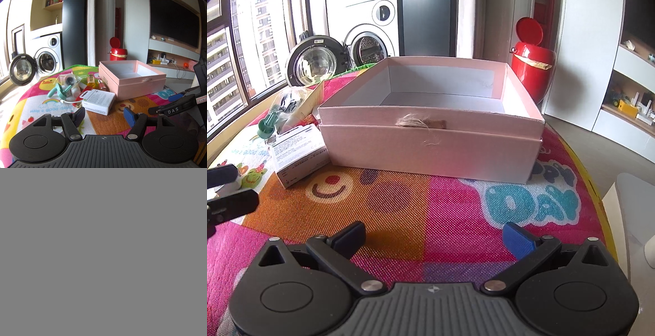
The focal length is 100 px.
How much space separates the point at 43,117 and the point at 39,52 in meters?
1.53

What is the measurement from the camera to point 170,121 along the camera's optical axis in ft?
0.24

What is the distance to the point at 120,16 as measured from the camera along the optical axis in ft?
4.96

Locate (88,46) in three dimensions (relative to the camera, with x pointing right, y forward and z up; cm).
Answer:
(-20.2, 118.9, 50.1)

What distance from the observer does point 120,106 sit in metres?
0.26

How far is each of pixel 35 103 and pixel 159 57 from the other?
2370mm

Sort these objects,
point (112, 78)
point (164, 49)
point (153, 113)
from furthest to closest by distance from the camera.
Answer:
point (164, 49)
point (112, 78)
point (153, 113)

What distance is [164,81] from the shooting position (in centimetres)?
30.7

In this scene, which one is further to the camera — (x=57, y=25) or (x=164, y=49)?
(x=164, y=49)

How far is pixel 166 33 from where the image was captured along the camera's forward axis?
1.46m

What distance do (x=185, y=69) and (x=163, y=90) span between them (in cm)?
236.2

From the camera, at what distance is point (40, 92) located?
294mm

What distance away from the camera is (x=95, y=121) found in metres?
0.21

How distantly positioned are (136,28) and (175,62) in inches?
56.26

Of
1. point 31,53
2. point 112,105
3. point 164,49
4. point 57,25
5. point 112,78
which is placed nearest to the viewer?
point 112,105

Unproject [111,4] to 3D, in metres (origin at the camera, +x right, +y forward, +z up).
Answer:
(0.115, 1.103, 1.259)

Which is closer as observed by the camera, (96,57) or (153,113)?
(153,113)

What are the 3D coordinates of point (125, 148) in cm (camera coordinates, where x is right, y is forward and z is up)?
(1.3, 4.8, -3.8)

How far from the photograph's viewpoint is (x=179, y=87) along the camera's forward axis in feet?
1.98

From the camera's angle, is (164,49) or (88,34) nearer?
(88,34)

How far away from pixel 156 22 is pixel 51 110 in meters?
2.06

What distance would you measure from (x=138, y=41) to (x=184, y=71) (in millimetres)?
1407

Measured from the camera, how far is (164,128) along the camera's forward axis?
6.2 centimetres
